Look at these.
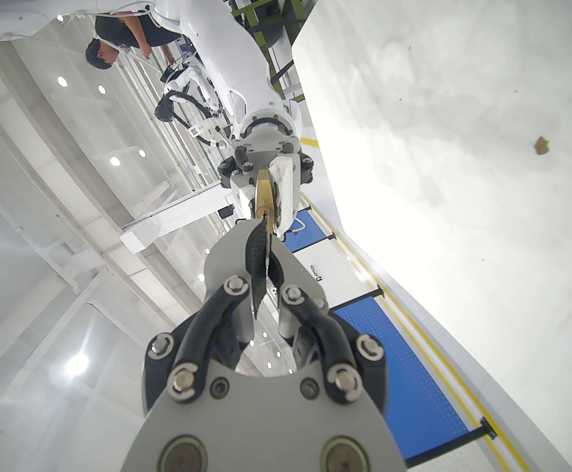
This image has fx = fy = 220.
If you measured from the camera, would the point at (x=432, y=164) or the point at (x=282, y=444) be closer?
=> the point at (x=282, y=444)
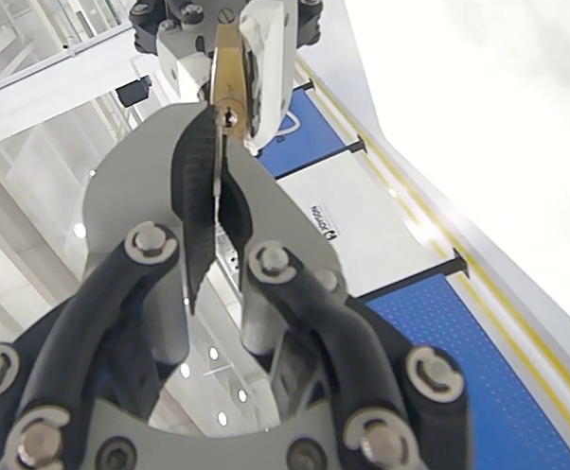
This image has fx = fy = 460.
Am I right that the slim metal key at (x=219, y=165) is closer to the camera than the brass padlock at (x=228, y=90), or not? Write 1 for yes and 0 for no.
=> 1
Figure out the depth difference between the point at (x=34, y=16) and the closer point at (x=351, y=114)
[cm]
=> 83.3 cm
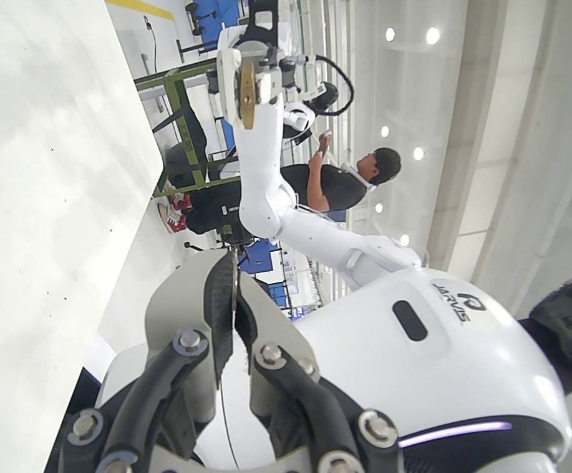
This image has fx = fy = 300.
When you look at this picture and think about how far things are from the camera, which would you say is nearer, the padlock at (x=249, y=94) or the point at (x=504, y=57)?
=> the padlock at (x=249, y=94)
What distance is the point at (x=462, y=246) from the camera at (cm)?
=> 444.3 cm
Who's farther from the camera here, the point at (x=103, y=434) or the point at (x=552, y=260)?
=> the point at (x=552, y=260)
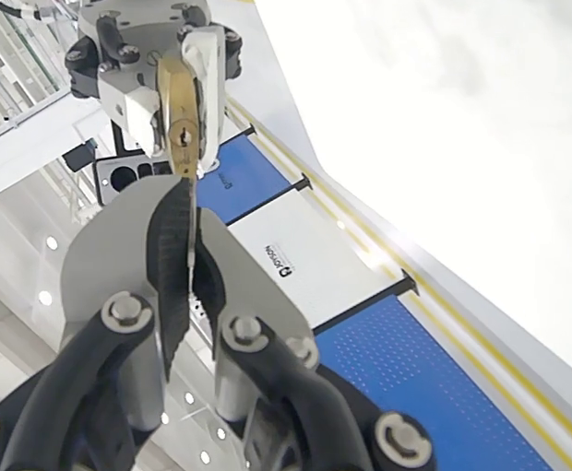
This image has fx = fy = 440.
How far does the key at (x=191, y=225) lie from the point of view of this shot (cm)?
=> 11.7 cm
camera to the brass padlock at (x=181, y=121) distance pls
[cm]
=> 15.8 cm
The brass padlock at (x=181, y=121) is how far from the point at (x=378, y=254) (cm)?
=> 294.0 cm
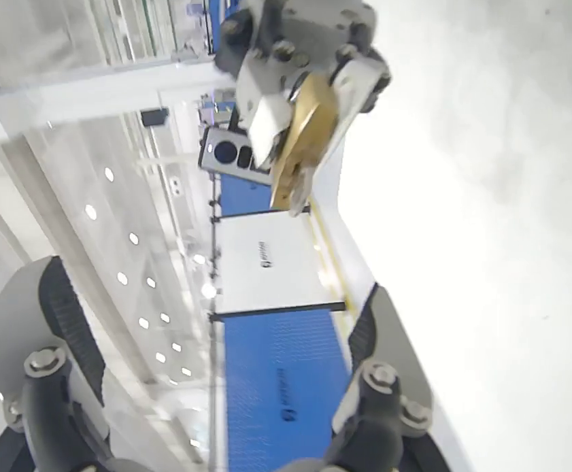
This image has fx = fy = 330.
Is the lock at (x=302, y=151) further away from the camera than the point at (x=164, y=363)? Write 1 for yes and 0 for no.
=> 0
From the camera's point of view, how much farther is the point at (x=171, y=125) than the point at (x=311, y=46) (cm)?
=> 504.2 cm
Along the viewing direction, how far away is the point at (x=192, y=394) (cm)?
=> 535.5 cm
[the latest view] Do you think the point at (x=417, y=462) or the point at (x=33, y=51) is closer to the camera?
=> the point at (x=417, y=462)
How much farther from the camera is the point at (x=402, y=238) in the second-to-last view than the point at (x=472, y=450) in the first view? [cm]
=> 140.2 cm
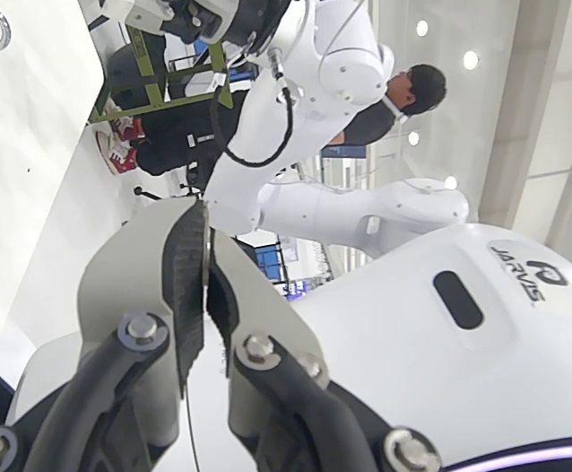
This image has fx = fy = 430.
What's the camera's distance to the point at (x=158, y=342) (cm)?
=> 8.4 cm
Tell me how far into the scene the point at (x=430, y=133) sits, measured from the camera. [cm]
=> 555.8 cm
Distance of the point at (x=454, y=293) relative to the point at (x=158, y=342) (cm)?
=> 38.2 cm
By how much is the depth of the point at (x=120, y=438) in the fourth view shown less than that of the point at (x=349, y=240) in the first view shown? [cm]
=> 296.2 cm
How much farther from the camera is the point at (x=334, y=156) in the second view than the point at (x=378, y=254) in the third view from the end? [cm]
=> 76.2 cm
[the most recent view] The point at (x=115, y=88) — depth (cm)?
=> 193.8 cm
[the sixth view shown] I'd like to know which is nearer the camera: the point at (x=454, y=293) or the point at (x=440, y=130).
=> the point at (x=454, y=293)
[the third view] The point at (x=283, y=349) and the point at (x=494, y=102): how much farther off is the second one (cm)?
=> 335.1 cm
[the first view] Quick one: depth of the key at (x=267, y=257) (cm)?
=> 11.7 cm
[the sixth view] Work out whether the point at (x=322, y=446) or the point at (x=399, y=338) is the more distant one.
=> the point at (x=399, y=338)
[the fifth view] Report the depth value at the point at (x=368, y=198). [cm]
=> 63.1 cm
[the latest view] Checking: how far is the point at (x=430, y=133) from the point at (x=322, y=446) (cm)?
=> 589.7 cm
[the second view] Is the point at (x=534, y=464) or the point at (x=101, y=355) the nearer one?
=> the point at (x=101, y=355)
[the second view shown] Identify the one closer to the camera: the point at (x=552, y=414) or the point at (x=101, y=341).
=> the point at (x=101, y=341)
